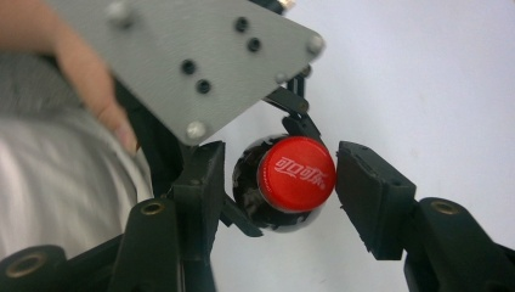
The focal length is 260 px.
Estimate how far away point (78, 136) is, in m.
0.318
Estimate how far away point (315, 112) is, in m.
0.342
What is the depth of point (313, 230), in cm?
31.5
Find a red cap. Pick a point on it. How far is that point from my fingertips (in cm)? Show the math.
Where the fingertips would meet: at (277, 166), depth ≈ 11.2 cm
Red cap: at (295, 173), depth ≈ 11.1 cm
Ahead = object depth - fingertip depth = 11.1 - 11.2 = -0.1 cm
Right of the fingertips ≈ 0.8 cm
Down from the fingertips ≈ 0.3 cm
Straight-line distance = sqrt(ahead^2 + right^2 + down^2) = sqrt((-0.1)^2 + 0.8^2 + 0.3^2) = 0.9 cm
